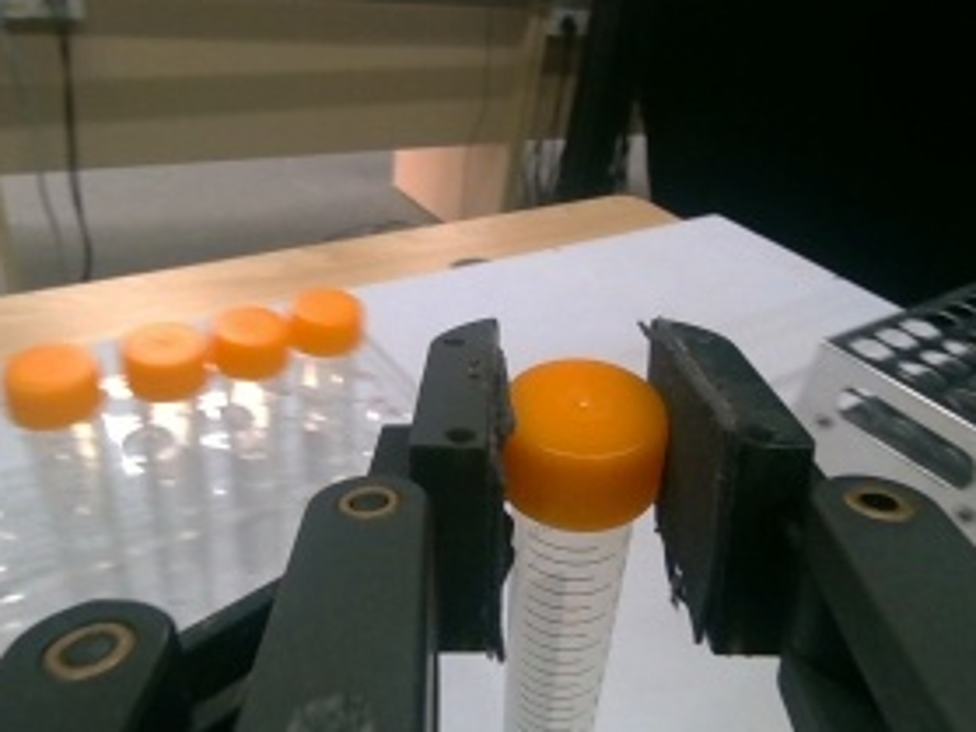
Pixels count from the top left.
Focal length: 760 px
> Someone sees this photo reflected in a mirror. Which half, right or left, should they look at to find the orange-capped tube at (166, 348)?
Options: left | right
right
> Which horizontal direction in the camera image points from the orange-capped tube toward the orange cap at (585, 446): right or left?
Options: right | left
right
